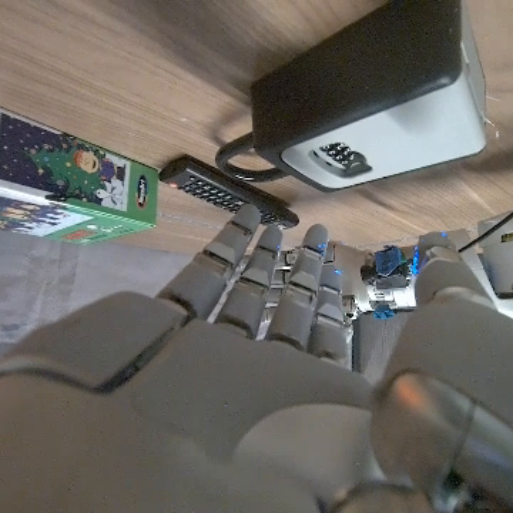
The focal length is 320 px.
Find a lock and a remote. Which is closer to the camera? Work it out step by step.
Lock: at (371, 100), depth ≈ 15.6 cm
Remote: at (221, 191), depth ≈ 32.1 cm
Compare the depths: 15.6 < 32.1
Closer: lock
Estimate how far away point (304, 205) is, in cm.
41.9
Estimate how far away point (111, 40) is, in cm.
16.6
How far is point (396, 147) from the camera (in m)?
0.189
